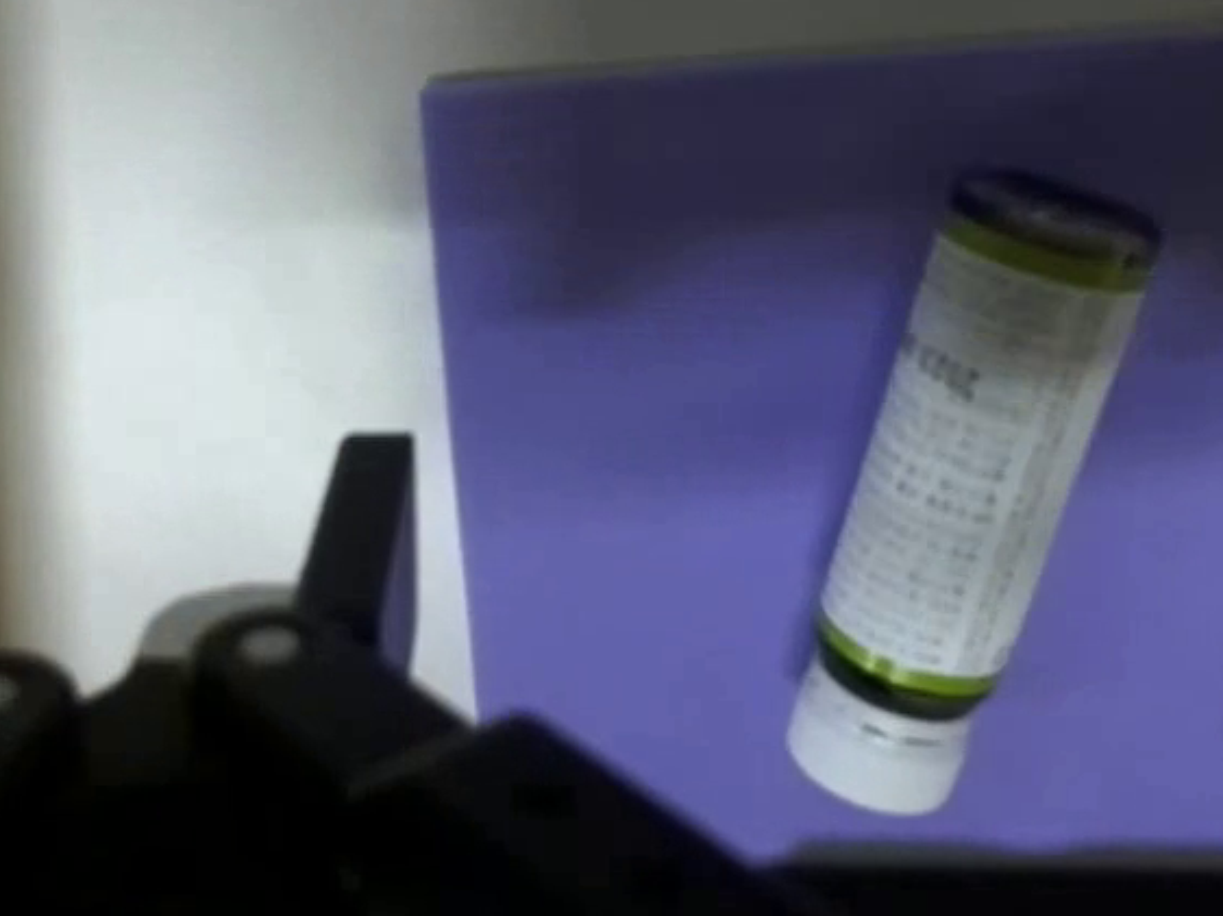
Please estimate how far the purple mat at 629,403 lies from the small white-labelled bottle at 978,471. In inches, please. 1.7 inches
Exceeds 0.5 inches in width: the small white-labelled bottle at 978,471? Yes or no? yes
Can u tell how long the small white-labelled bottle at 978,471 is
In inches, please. 3.3 inches
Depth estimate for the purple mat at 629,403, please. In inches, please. 8.1 inches
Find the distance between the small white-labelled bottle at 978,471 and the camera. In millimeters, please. 191 millimeters
